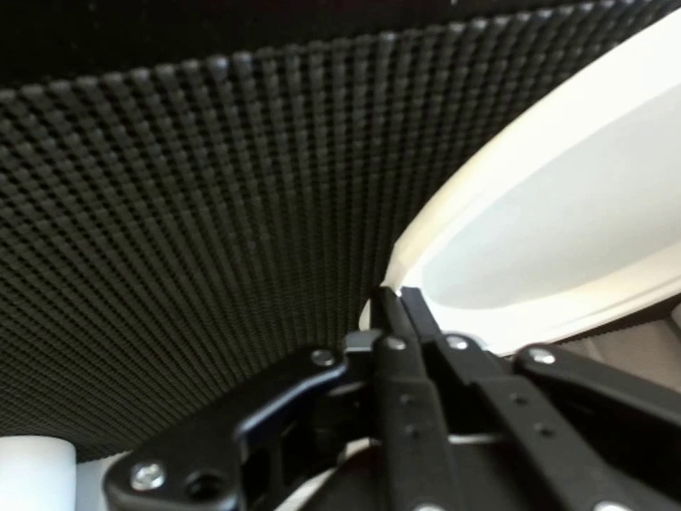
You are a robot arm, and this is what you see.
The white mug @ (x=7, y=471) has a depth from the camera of twenty-seven centimetres.
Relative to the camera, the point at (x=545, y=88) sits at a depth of fifteen centimetres.
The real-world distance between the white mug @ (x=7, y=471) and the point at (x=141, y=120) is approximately twenty-five centimetres.
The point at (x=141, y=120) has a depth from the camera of twelve centimetres.
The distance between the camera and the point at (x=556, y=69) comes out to fourteen centimetres.
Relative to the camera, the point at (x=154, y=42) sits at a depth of ten centimetres.
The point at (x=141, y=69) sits ten centimetres from the camera.
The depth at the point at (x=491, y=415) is ten centimetres.
